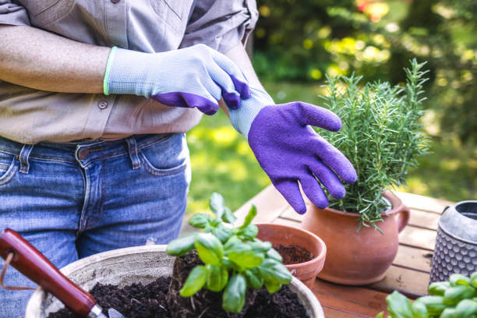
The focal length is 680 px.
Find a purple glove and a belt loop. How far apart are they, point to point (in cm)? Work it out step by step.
Purple glove: at (295, 148), depth ≈ 99.3 cm
Belt loop: at (133, 153), depth ≈ 109.4 cm
Offset in the image plane ≈ 25.0 cm
Depth offset = 109.4 - 99.3 = 10.1 cm
Distance = sqrt(offset in the image plane^2 + depth offset^2) = sqrt(25.0^2 + 10.1^2) = 27.0 cm
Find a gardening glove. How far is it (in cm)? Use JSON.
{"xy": [177, 77], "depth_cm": 96.7}
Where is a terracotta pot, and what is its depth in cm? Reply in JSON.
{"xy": [355, 245], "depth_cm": 102.7}
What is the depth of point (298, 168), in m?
0.981
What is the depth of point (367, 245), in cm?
102.7
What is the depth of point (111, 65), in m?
0.967
